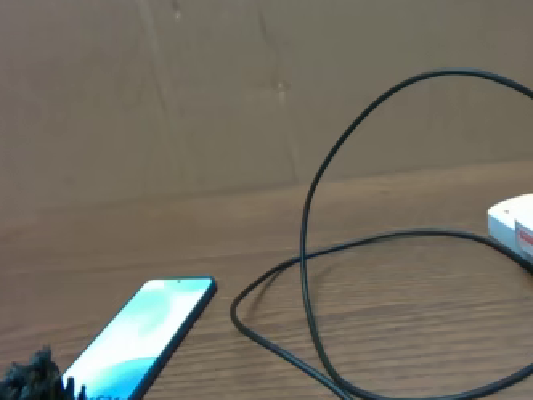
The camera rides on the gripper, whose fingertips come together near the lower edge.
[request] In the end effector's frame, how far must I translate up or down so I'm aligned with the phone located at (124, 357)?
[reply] 199 mm down
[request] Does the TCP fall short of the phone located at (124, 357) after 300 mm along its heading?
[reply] No
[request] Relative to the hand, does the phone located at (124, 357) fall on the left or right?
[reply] Left
